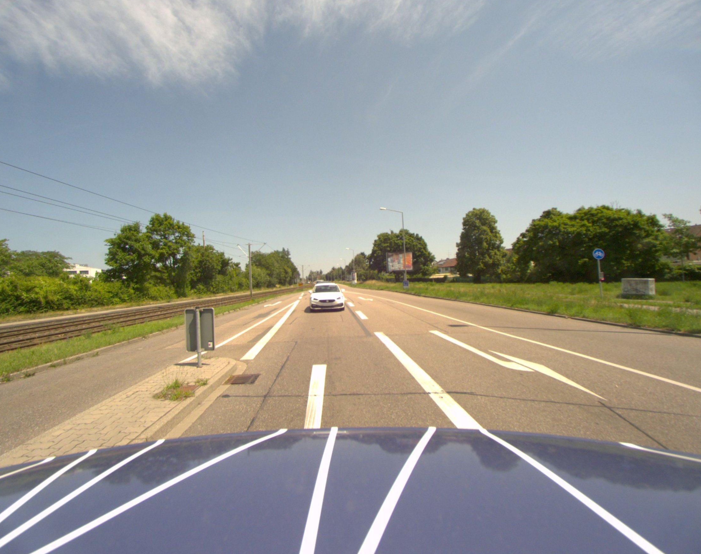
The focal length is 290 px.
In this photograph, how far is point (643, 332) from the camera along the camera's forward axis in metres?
8.39

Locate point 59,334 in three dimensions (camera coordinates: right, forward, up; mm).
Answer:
(-12966, 12081, -2550)

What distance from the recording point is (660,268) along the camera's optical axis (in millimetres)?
39091

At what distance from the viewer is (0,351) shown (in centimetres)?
903

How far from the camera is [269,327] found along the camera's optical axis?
10992 mm

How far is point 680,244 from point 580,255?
327 inches

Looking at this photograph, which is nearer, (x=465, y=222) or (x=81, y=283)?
(x=81, y=283)

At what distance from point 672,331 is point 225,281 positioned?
184 feet

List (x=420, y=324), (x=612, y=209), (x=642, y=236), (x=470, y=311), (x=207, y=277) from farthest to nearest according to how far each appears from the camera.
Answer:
(x=207, y=277) > (x=612, y=209) > (x=642, y=236) > (x=470, y=311) > (x=420, y=324)

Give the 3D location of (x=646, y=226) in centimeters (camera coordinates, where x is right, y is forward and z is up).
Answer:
(3334, 3486, 560)

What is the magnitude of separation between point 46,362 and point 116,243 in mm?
28861

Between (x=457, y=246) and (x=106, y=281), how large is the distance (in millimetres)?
55598

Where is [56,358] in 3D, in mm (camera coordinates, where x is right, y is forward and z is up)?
(-7402, 6799, -2045)

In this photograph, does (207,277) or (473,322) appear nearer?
(473,322)

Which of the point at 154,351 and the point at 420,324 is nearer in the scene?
the point at 154,351

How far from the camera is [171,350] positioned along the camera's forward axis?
775cm

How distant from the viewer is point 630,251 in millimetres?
35138

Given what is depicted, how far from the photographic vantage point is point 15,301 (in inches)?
742

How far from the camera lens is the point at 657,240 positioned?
3580cm

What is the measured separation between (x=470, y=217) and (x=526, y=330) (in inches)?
2196

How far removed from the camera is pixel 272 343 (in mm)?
7819

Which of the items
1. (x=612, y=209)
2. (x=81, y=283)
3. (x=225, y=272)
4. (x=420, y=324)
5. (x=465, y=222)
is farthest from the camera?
(x=465, y=222)

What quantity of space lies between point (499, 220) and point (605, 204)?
62.5 feet
